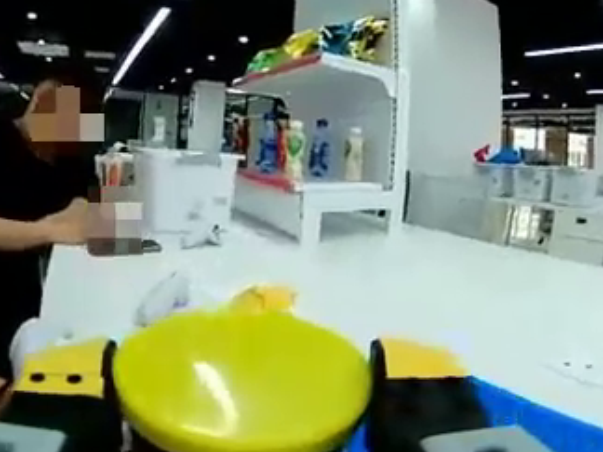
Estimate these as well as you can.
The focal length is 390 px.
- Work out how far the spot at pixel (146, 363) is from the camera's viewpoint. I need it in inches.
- ~3.6 inches
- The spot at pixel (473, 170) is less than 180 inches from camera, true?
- yes
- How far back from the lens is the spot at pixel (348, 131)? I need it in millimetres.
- ~1347 millimetres
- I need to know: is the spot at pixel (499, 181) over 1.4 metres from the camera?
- yes
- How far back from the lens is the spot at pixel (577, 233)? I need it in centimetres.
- ~194.7 centimetres
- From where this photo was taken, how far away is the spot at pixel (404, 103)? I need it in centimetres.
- ~121.9 centimetres
